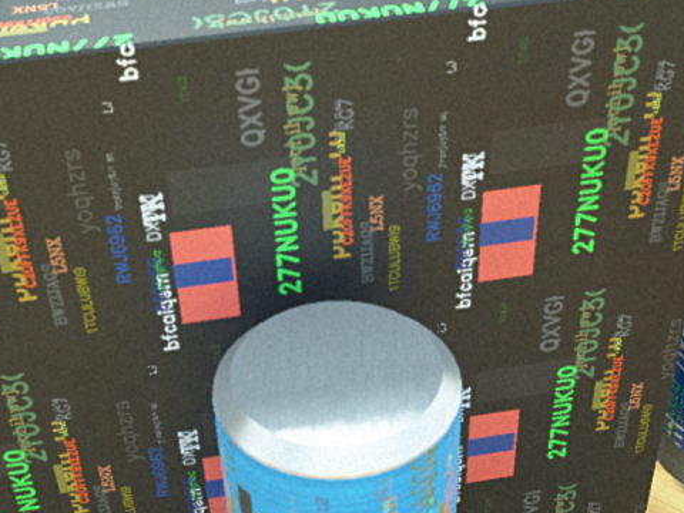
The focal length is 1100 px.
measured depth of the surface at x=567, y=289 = 0.28 metres
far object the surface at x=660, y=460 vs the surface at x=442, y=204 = The surface at x=660, y=460
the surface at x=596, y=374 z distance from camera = 0.30 metres
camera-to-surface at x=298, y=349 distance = 0.24 metres
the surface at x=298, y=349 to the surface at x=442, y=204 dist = 0.05 metres
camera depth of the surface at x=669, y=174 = 0.26 metres
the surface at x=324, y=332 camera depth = 0.24 metres
